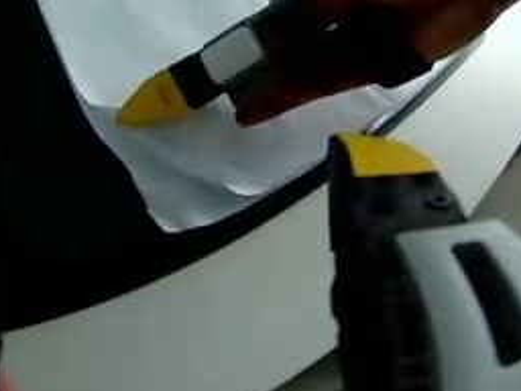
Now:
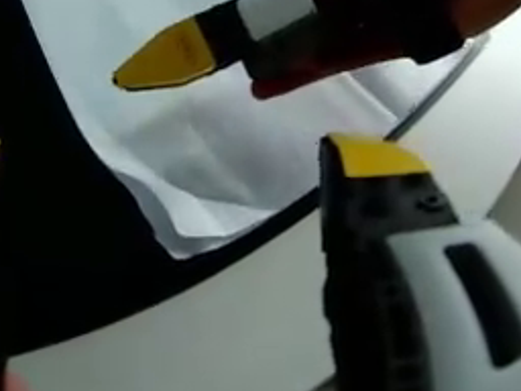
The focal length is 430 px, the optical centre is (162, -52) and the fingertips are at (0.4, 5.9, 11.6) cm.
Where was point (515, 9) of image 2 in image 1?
[485, 29]
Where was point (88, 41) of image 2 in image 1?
[97, 30]
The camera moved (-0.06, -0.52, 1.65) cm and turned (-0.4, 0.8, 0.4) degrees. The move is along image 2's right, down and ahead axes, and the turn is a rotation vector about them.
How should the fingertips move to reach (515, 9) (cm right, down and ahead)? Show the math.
Same point in image 1: (485, 29)
Lens distortion: too large to triangulate
Estimated depth ≈ 17.5 cm
Right of the camera ≈ 19.4 cm
Down from the camera ≈ 3.3 cm
From the fingertips = (right, down, depth) − fingertips = (19.4, 3.3, 17.5) − (0.4, 5.9, 11.6) = (19.0, -2.6, 5.9) cm
If I closed now, would that point be between the fingertips? no
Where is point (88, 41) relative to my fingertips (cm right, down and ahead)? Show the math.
Same point in image 1: (97, 30)
Lens distortion: too large to triangulate
Estimated depth ≈ 31.2 cm
Right of the camera ≈ -5.5 cm
Down from the camera ≈ 6.9 cm
From the fingertips = (right, down, depth) − fingertips = (-5.5, 6.9, 31.2) − (0.4, 5.9, 11.6) = (-5.9, 1.0, 19.6) cm
If I closed now, would that point be between the fingertips? no
